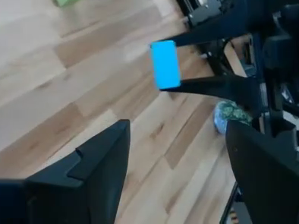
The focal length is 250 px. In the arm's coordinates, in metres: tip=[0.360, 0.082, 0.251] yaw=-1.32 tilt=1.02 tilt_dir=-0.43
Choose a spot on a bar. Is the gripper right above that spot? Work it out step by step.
Bar: pixel (165, 64)
Spot straight below the gripper: (6, 166)
Gap right in the picture ≈ 0.018 m
Gap up in the picture ≈ 0.050 m
Picture right, in the arm's axes = (cos(yaw), sin(yaw)) = (cos(-1.32), sin(-1.32)) = (0.248, -0.969)
Picture up, in the arm's axes = (-sin(yaw), cos(yaw)) = (0.969, 0.248)
Move = gap right × picture right + gap up × picture up = 0.018 × (0.248, -0.969) + 0.050 × (0.969, 0.248) = (0.053, -0.005) m
New position = tip + move = (0.360, 0.082) + (0.053, -0.005) = (0.413, 0.077) m
Distance to move = √(0.053² + (-0.005)²) = 0.053 m
Lined up (within 0.02 m)? 0.053 ≥ 0.02, so no
